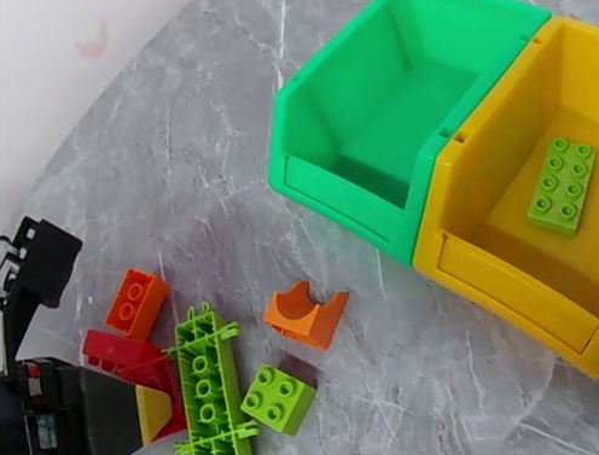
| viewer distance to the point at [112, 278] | 0.409 metres |
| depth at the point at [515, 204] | 0.295 metres |
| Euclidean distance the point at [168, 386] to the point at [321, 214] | 0.153 metres |
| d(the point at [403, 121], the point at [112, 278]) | 0.267 metres |
